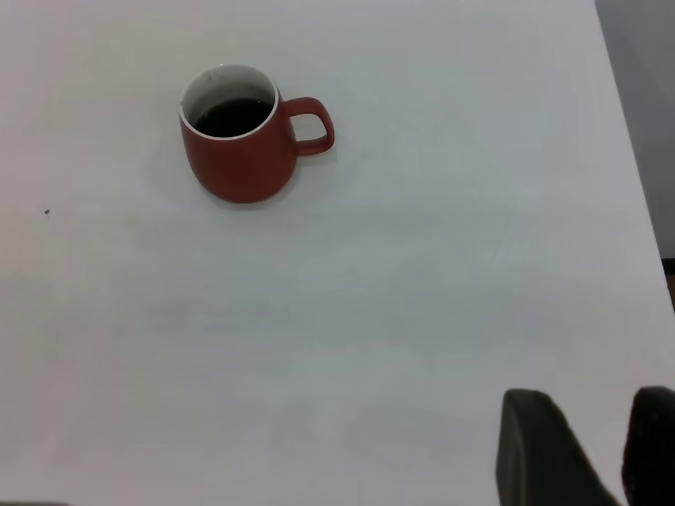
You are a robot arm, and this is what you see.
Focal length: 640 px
Question: Tell me how far into the scene the spot at pixel <170, 60> sits, measured from the camera. A rough figure will do.
Answer: approximately 657 mm

Question: Tell me how far into the scene the spot at pixel <45, 197> sits, measured from the camera. A rough figure will do.
Answer: approximately 576 mm

Question: which one closer to camera, the spot at pixel <302, 420> or the spot at pixel <345, 192>?
Answer: the spot at pixel <302, 420>

Question: Tell me which of the spot at pixel <569, 152> and the spot at pixel <531, 432> sits nearer to the lens.
Answer: the spot at pixel <531, 432>

Question: how far away is the spot at pixel <345, 192> from the spot at pixel <302, 420>
A rough figure will do.
Answer: approximately 207 mm

Question: how far between the spot at pixel <569, 152> and the spot at pixel <663, 343>
A rough figure will do.
Answer: approximately 192 mm

Question: What is the true 3D distance from the spot at pixel <45, 197> to the spot at pixel <531, 432>? A rough figure will do.
Answer: approximately 558 mm

Question: For this image, determine the depth of the spot at pixel <663, 343>. A rough figure will do.
Answer: approximately 503 mm

